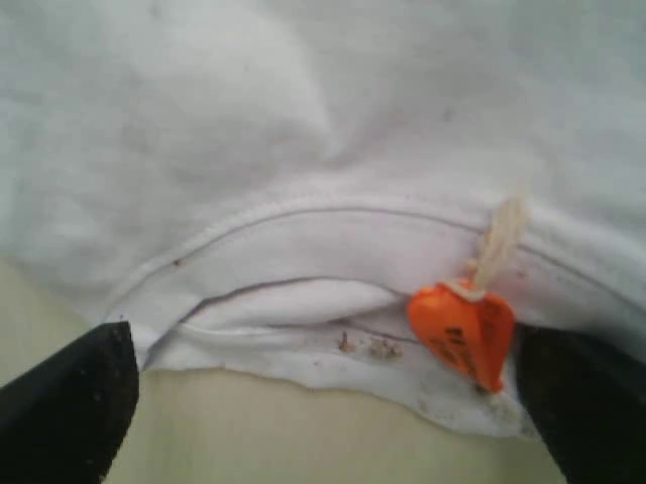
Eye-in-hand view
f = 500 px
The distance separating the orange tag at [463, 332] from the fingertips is 0.03 m.
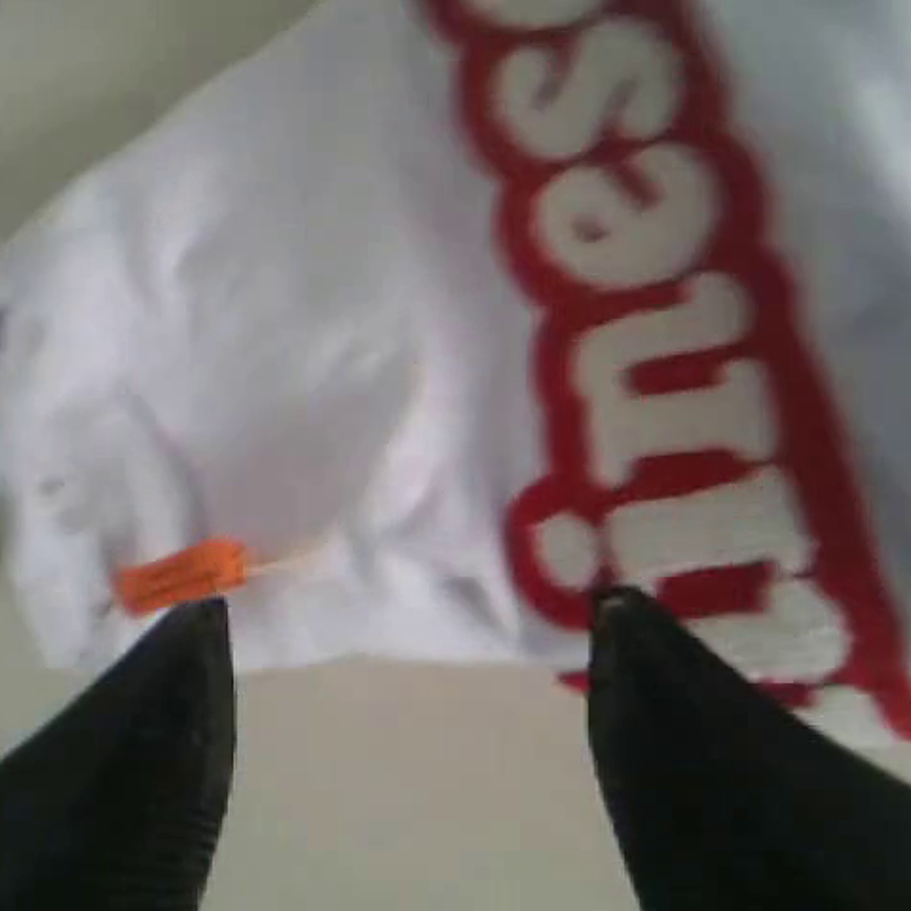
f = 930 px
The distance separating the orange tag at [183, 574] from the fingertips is 0.14 m.
